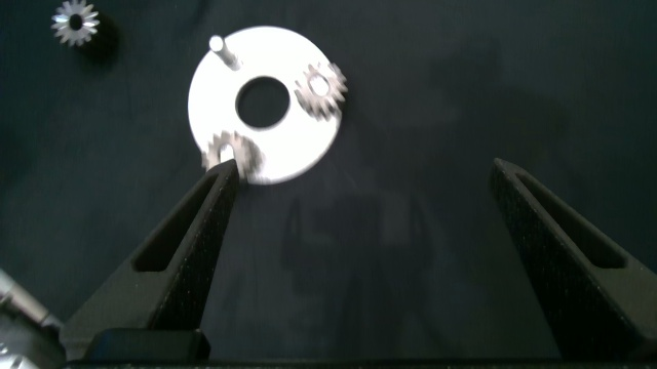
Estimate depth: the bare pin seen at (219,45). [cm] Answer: 26.7 centimetres
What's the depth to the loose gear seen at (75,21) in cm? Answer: 29.0 centimetres
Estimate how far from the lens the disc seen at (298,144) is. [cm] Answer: 28.8 centimetres
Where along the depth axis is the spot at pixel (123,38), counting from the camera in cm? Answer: 31.1 centimetres
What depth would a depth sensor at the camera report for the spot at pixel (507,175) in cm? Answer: 11.2 centimetres
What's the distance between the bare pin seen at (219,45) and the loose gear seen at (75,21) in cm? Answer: 14.0 centimetres
